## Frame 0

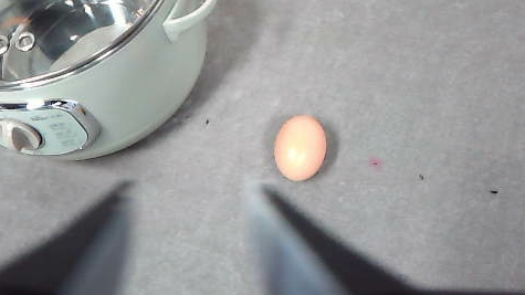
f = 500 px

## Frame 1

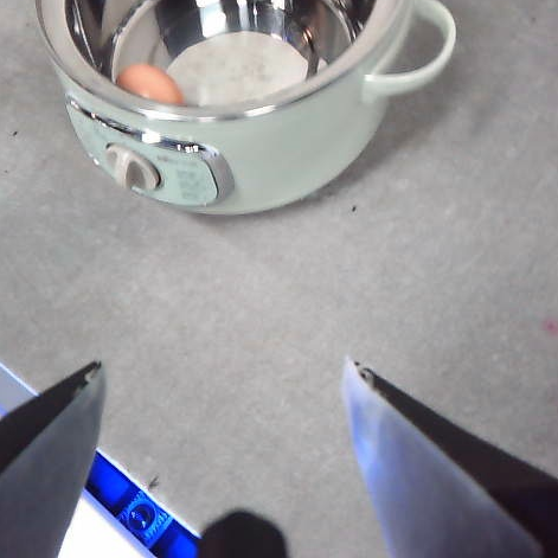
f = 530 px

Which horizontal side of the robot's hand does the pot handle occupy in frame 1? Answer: Right
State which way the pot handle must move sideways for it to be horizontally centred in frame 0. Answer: Right
